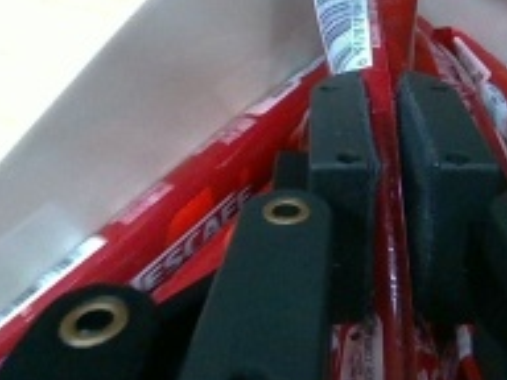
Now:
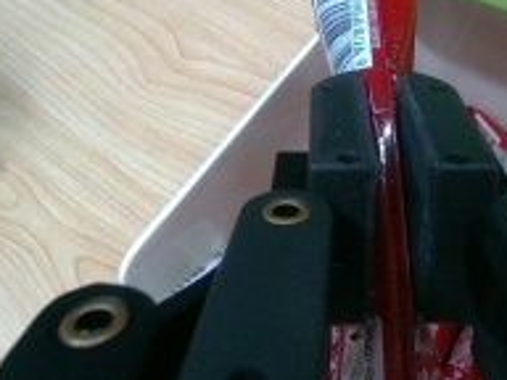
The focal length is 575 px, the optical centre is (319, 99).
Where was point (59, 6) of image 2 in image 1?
out of view
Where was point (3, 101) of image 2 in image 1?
out of view
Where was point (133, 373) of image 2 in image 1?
on the gripper
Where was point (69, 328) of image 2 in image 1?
on the gripper
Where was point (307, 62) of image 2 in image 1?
out of view
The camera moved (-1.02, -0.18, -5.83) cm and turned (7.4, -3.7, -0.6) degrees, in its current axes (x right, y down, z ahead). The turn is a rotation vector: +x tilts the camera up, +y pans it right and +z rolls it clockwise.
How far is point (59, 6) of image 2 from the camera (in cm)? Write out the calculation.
In image 1: out of view, so can't triangulate
Depth by eye: about 38.8 cm
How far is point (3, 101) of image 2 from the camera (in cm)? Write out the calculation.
In image 1: out of view, so can't triangulate
Depth by eye: about 33.9 cm
